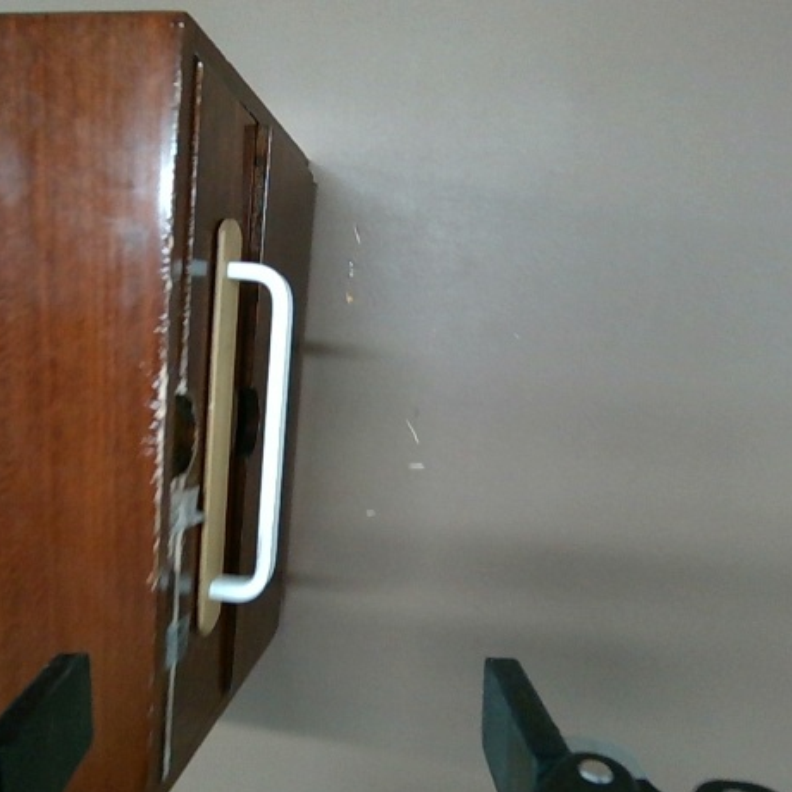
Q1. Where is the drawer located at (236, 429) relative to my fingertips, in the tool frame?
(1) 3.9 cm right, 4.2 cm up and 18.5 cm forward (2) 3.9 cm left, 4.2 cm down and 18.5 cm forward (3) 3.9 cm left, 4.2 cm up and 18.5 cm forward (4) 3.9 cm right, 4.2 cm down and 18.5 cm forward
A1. (3)

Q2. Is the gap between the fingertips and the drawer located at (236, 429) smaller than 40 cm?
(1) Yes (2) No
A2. (1)

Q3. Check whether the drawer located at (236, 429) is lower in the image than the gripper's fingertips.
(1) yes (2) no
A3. (2)

